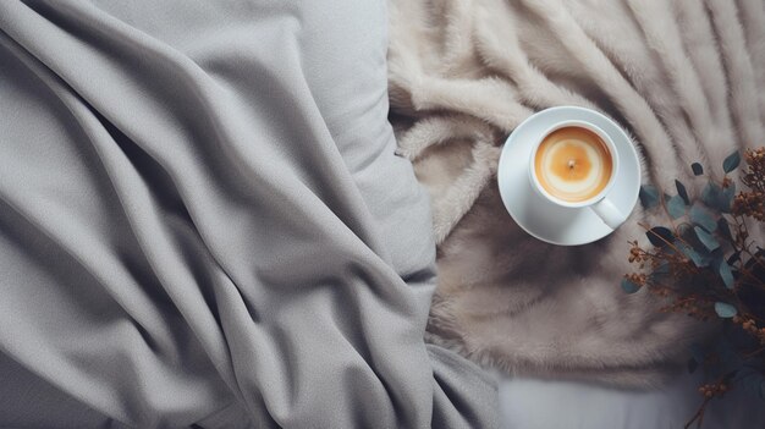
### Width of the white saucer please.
14.3 cm

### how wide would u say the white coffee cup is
8.0 cm

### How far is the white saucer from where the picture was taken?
93.8 cm

